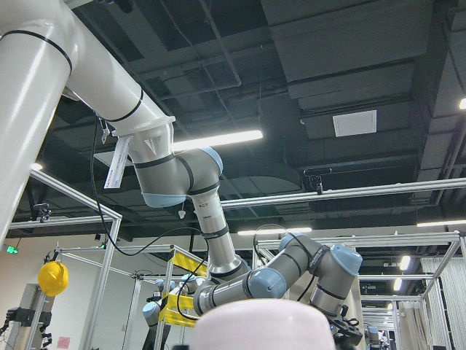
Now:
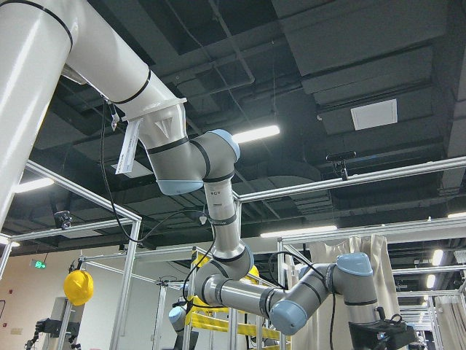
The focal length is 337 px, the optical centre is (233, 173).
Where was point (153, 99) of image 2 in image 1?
[144, 119]
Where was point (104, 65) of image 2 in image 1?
[100, 88]
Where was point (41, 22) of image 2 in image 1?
[43, 52]
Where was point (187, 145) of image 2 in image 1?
[173, 162]
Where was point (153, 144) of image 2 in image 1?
[141, 159]
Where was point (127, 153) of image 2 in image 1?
[117, 169]
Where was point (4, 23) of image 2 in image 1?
[9, 53]
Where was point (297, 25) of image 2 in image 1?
[286, 33]
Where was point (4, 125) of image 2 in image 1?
[7, 153]
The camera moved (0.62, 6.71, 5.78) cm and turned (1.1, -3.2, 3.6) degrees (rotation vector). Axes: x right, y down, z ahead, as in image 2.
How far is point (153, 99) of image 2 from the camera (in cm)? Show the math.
Match in image 1: (144, 119)
Lens distortion: small
With the camera's turn undone = (144, 119) rotated by (-1.1, 3.2, -3.6) degrees = (161, 131)
Parallax in y = 131 - 99 = 32 px
Pixels from centre = 131 - 173 = -42 px
Depth = (focal length * move down - pixels from centre * move ahead) / parallax = (337 * 6.71 - (-42) * 5.78) / 32 = (2261.27 - (-242.76)) / 32 = 2504.03 / 32 = 78.3 cm
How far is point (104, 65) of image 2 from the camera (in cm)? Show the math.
Match in image 1: (100, 88)
Lens distortion: small
With the camera's turn undone = (100, 88) rotated by (-1.1, 3.2, -3.6) degrees = (117, 104)
Parallax in y = 104 - 65 = 39 px
Pixels from centre = 104 - 173 = -69 px
Depth = (focal length * move down - pixels from centre * move ahead) / parallax = (337 * 6.71 - (-69) * 5.78) / 39 = (2261.27 - (-398.82)) / 39 = 2660.09 / 39 = 68.2 cm
